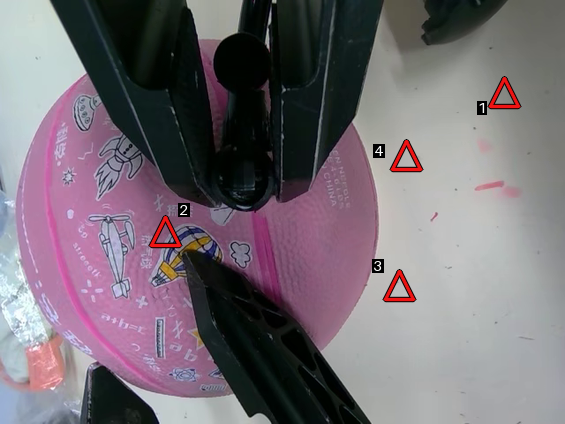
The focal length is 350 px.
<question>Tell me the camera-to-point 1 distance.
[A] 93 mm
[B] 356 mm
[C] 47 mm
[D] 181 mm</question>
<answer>D</answer>
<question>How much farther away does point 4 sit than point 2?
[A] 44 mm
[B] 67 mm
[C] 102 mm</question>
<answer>C</answer>
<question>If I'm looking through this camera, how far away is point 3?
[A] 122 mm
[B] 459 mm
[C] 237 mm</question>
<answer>C</answer>
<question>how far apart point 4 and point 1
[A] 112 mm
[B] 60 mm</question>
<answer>B</answer>
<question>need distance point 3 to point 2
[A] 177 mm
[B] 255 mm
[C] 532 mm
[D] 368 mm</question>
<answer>A</answer>
